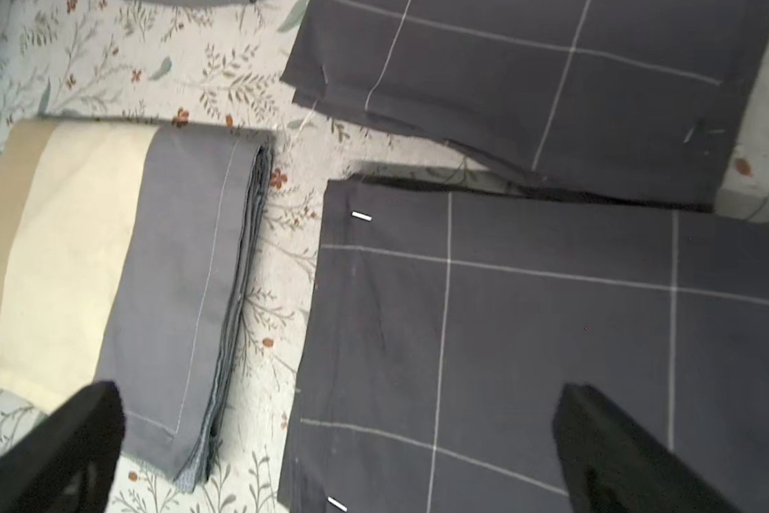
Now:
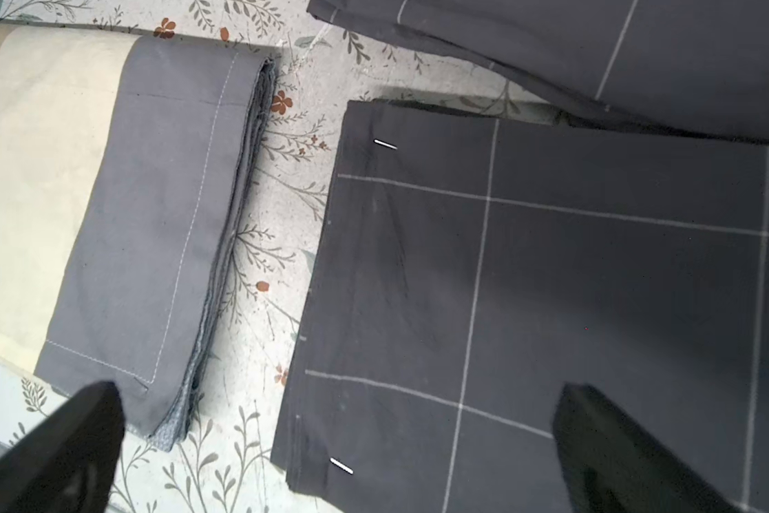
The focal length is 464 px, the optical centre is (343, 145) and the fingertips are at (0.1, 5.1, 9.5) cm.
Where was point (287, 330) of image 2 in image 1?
[290, 381]
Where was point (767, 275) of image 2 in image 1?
[678, 327]
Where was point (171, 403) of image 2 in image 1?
[192, 450]
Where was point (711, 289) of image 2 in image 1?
[634, 339]
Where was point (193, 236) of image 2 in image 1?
[206, 301]
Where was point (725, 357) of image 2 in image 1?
[649, 400]
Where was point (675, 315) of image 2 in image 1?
[606, 363]
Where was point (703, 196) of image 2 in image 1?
[623, 256]
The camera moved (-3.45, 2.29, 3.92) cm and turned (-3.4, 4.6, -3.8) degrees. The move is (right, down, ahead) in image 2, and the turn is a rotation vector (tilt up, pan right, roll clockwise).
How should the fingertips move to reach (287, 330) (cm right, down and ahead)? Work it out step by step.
In image 1: (290, 381)
Lens distortion: small
With the camera's turn undone = (290, 381) rotated by (3.4, -4.6, 3.8) degrees = (239, 345)
Shift in x = 239 - 287 = -48 px
Pixels from centre = 239 - 343 = -104 px
Depth = (focal length · move right - pixels from centre · move ahead) / shift = (464 · (-3.45) - (-104) · 3.92) / (-48) = (-1600.8 - (-407.68)) / (-48) = -1193.12 / (-48) = 24.9 cm
Right of the camera ≈ -3.0 cm
Down from the camera ≈ 9.2 cm
Offset = (right, down, depth) - fingertips = (-3.0, 9.2, 24.9) - (0.1, 5.1, 9.5) = (-3.1, 4.1, 15.4) cm
Would closing now pinch that exact spot? no
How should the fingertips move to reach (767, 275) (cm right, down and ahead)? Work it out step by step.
In image 1: (678, 327)
Lens distortion: small
With the camera's turn undone = (678, 327) rotated by (3.4, -4.6, 3.8) degrees = (607, 307)
Shift in x = 607 - 767 = -160 px
Pixels from centre = 607 - 343 = 264 px
Depth = (focal length · move right - pixels from centre · move ahead) / shift = (464 · (-3.45) - 264 · 3.92) / (-160) = (-1600.8 - 1034.88) / (-160) = -2635.68 / (-160) = 16.5 cm
Right of the camera ≈ 15.2 cm
Down from the camera ≈ 4.3 cm
Offset = (right, down, depth) - fingertips = (15.2, 4.3, 16.5) - (0.1, 5.1, 9.5) = (15.1, -0.8, 7.0) cm
Would closing now pinch that exact spot? no
